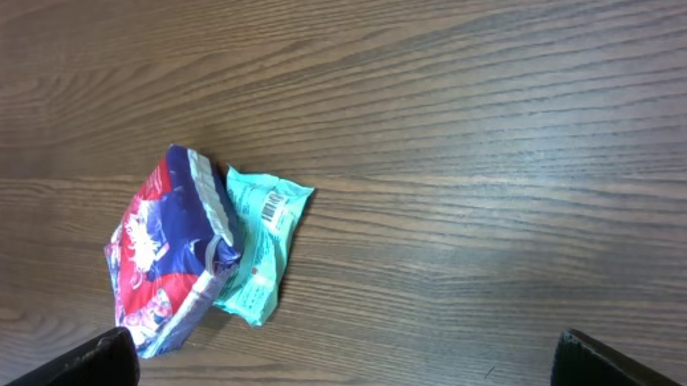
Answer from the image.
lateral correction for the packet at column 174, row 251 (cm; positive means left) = 12.8
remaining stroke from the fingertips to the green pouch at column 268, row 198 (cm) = 25.4
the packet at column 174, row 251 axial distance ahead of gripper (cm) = 20.3
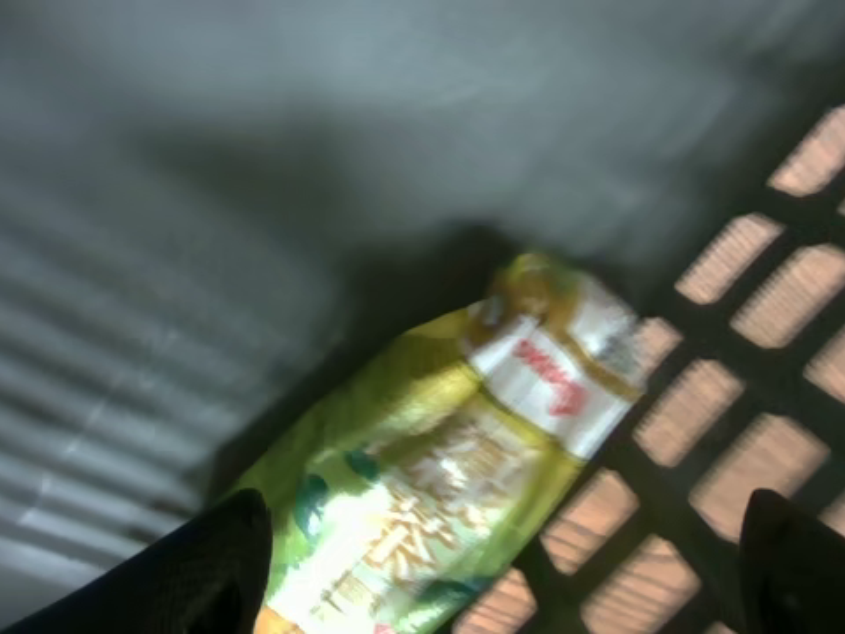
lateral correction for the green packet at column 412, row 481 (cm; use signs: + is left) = 1.8
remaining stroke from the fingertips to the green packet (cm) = 2.7
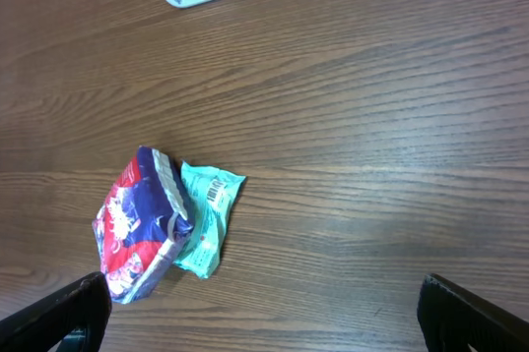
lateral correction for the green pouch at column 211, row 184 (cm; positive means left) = 5.9
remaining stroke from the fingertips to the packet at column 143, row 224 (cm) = 18.7
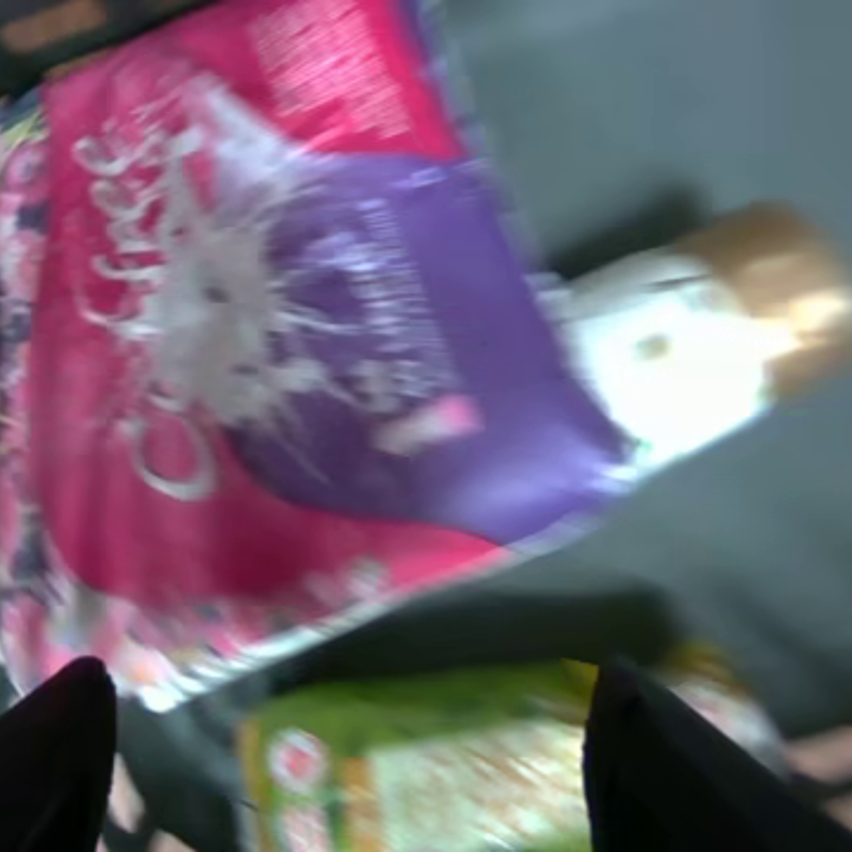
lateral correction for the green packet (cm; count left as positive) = -2.2
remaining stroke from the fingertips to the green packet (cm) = 6.0
